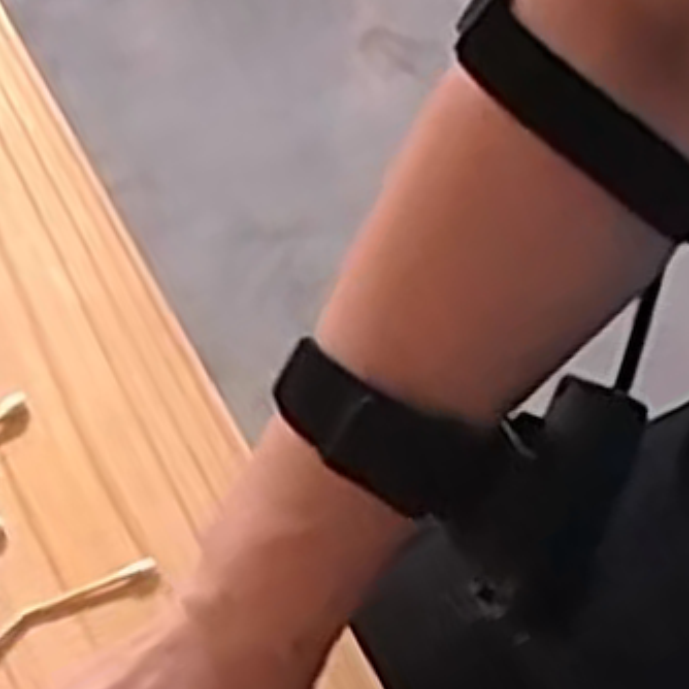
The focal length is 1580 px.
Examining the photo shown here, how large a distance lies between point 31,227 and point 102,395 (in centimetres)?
8.1

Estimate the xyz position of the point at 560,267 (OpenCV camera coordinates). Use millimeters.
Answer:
(55, -19, 401)

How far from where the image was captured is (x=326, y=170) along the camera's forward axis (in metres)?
1.214

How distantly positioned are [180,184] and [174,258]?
72 millimetres

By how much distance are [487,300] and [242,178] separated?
833 mm

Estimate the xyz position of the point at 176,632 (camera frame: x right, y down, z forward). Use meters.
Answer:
(-0.046, 0.079, 0.428)

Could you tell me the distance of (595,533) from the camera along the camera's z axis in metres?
0.425

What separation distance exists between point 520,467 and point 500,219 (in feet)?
0.234

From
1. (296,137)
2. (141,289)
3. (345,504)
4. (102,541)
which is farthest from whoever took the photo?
(296,137)

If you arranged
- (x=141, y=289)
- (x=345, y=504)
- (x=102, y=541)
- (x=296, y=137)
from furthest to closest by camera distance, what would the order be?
1. (x=296, y=137)
2. (x=141, y=289)
3. (x=102, y=541)
4. (x=345, y=504)

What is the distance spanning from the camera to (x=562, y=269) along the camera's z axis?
0.401m

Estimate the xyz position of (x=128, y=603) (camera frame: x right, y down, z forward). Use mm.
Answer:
(-72, 86, 525)

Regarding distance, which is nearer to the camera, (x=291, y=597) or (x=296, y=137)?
(x=291, y=597)

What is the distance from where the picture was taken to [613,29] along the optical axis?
0.367 m

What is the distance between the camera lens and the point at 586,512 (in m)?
0.426

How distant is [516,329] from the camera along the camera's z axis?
15.90 inches

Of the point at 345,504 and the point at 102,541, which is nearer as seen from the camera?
the point at 345,504

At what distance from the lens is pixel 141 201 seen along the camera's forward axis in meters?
1.224

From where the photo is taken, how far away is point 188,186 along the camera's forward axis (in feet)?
4.007

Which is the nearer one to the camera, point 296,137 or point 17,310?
point 17,310

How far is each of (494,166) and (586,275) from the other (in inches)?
1.48

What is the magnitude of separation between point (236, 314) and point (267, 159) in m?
0.133

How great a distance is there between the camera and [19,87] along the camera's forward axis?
646mm
